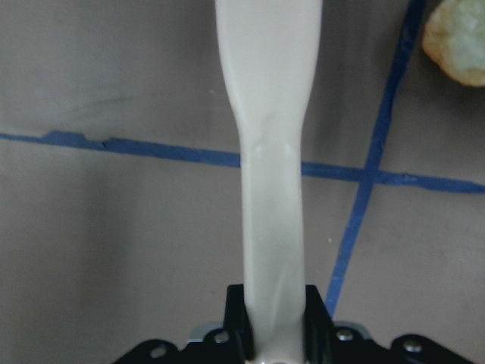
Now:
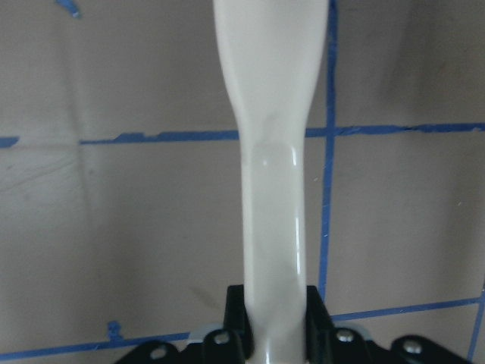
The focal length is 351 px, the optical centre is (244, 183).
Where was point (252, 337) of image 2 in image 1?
moved
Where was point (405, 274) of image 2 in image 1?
out of view
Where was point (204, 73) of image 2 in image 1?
[187, 61]
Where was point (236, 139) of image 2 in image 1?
[225, 165]
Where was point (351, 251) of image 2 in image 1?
hidden
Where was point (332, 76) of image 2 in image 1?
[388, 93]
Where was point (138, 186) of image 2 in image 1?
[76, 207]
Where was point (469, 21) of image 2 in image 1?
out of view
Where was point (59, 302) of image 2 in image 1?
out of view
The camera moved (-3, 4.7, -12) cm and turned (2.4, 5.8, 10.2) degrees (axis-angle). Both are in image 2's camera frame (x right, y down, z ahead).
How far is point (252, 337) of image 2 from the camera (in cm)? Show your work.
In image 1: it moved, so can't triangulate
Depth ≈ 13.3 cm
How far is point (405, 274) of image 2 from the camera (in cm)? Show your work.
In image 1: out of view, so can't triangulate
Depth ≈ 44.2 cm
